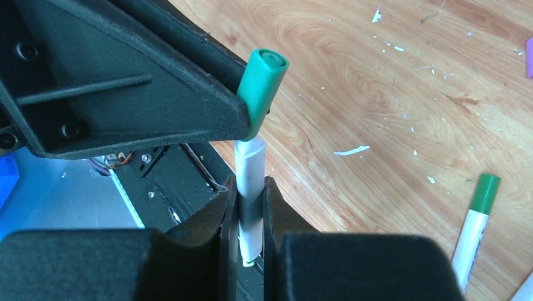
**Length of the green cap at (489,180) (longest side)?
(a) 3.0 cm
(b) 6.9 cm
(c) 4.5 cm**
a

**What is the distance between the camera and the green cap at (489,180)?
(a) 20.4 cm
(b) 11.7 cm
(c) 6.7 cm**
a

